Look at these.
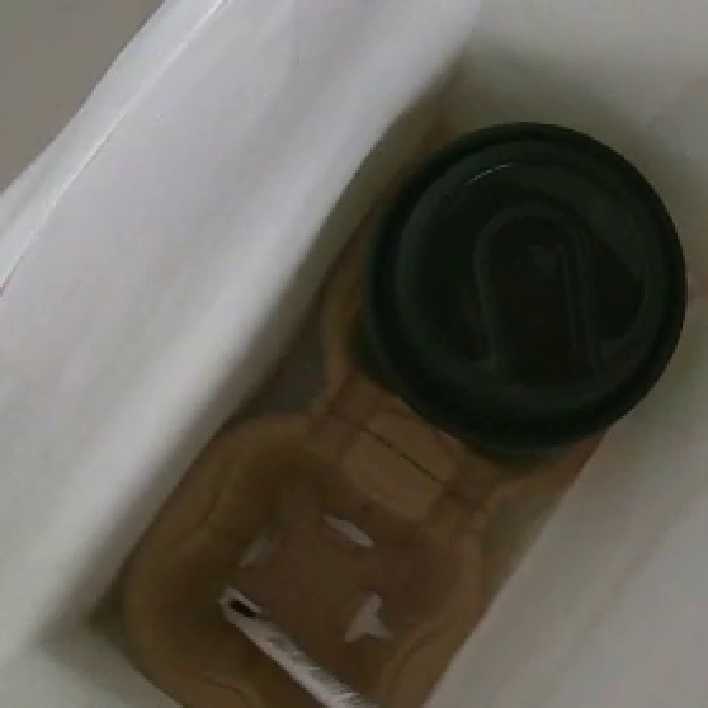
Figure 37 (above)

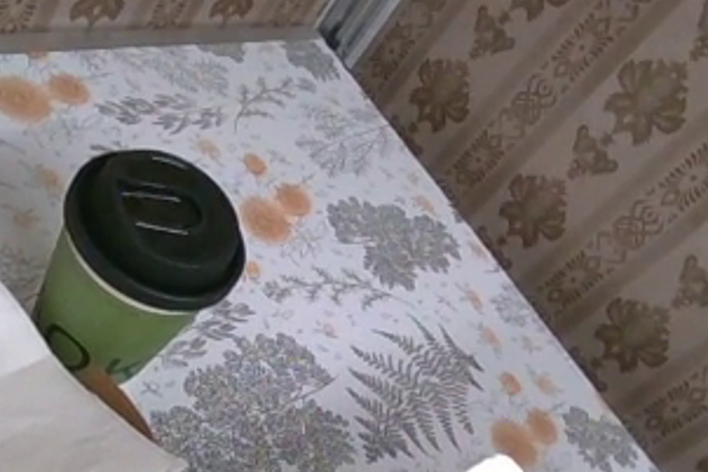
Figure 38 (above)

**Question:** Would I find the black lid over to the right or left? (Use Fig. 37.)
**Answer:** right

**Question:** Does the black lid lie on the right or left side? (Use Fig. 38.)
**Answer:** left

